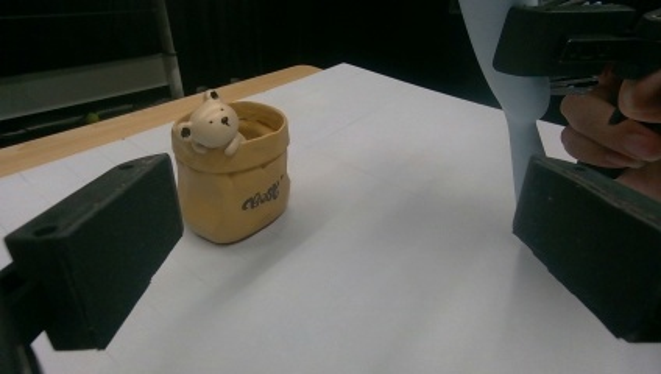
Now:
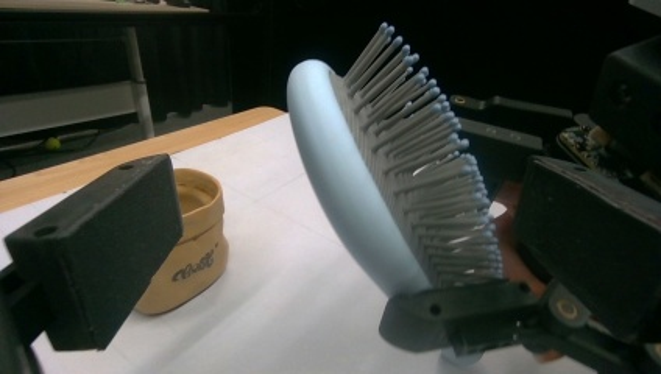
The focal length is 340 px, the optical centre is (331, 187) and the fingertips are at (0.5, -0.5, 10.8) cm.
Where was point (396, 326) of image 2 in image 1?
[583, 147]
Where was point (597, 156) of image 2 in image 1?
out of view
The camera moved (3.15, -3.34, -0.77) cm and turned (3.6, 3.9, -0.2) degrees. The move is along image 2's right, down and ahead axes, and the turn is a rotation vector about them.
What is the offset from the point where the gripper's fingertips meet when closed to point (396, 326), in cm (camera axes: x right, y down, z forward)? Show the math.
Match in image 1: (583, 147)
Lens distortion: small
Corrected for the turn = (583, 147) rotated by (-3.6, -3.9, 0.2) degrees = (548, 171)
Disparity in y = 171 − 326 = -155 px
Pixels from centre = 171 − 187 = -16 px
Depth = (focal length × move down − pixels from centre × move ahead) / disparity = (340 × (-3.34) − (-16) × (-0.77)) / (-155) = (-1135.6 − 12.32) / (-155) = -1147.92 / (-155) = 7.4 cm
Right of the camera = (x − centre x) × depth / focal length = (396 − 331) × 7.4 / 340 = 1.4 cm
Down from the camera = (y − centre y) × depth / focal length = (326 − 187) × 7.4 / 340 = 3.0 cm
From the fingertips = (right, down, depth) − fingertips = (1.4, 3.0, 7.4) − (0.5, -0.5, 10.8) = (0.9, 3.5, -3.4) cm
Would the fingertips close on that exact spot? no
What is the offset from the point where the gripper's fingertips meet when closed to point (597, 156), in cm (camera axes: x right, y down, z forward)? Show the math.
Match in image 1: out of view, so can't triangulate
Depth by eye ≈ 11.7 cm
Right of the camera ≈ 9.3 cm
Down from the camera ≈ -1.1 cm
From the fingertips = (right, down, depth) − fingertips = (9.3, -1.1, 11.7) − (0.5, -0.5, 10.8) = (8.8, -0.6, 0.9) cm
Would the fingertips close on that exact spot? no
